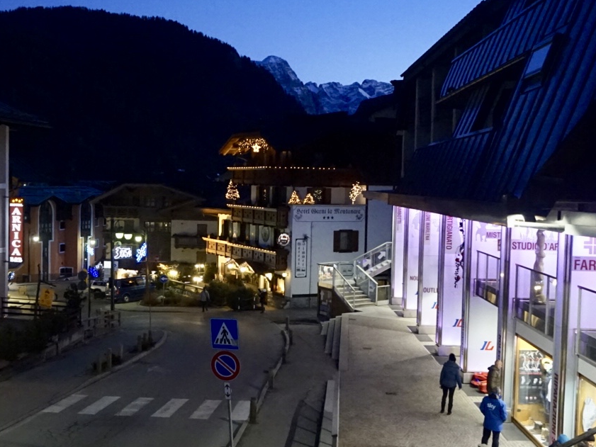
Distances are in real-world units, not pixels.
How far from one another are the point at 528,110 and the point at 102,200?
63326 millimetres

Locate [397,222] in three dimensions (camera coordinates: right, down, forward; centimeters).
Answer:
(443, -6, 3447)

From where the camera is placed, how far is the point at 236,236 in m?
64.7

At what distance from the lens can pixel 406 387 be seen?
20.7m

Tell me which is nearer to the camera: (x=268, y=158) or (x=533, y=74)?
(x=533, y=74)

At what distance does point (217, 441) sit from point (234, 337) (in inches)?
134

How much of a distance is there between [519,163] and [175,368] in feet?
54.5

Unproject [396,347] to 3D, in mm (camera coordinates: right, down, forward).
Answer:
(3365, 4296, 26611)

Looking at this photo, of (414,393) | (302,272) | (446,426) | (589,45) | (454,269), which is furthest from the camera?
(302,272)

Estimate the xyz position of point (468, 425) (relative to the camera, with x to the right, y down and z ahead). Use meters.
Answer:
(3.74, 4.47, 17.18)

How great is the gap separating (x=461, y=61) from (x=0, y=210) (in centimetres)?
2162

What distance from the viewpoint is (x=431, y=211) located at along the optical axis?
21.2 metres

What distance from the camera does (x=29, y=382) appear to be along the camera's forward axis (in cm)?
2273

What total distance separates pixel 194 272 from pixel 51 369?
42418 millimetres

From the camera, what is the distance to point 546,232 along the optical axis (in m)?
16.0

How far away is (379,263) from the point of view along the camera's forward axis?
141 feet

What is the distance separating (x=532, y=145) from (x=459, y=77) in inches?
372

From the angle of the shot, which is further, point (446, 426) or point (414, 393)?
point (414, 393)

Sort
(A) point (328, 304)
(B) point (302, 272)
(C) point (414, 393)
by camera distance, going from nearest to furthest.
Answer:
(C) point (414, 393)
(A) point (328, 304)
(B) point (302, 272)

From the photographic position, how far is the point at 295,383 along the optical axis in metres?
24.9

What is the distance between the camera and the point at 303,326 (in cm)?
4161

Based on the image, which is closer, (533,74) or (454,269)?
(533,74)

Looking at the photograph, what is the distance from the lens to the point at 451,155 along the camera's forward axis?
69.0 feet
